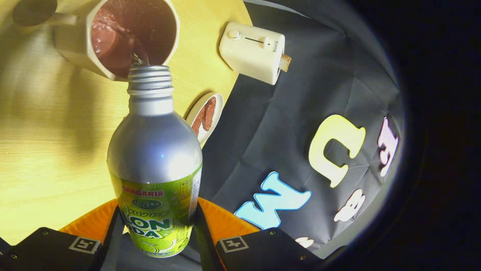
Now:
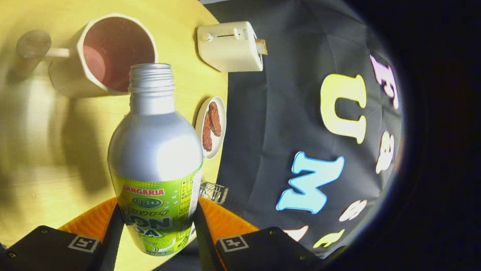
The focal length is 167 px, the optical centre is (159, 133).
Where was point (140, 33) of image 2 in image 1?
[166, 14]
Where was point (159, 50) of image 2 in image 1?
[181, 33]
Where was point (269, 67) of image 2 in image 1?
[282, 83]
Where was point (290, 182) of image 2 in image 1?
[254, 195]
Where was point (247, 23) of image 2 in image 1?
[281, 36]
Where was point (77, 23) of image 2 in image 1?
out of view
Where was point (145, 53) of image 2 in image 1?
[164, 36]
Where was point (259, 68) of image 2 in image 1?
[272, 82]
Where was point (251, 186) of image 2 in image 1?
[218, 186]
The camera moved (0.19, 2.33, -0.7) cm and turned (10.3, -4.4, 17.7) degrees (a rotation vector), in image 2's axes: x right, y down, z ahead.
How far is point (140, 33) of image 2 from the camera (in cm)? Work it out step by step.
Match in image 1: (166, 14)
Lens distortion: too large to triangulate
Estimated depth ≈ 16.0 cm
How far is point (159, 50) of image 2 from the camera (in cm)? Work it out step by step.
Match in image 1: (181, 33)
Lens distortion: too large to triangulate
Estimated depth ≈ 32.5 cm
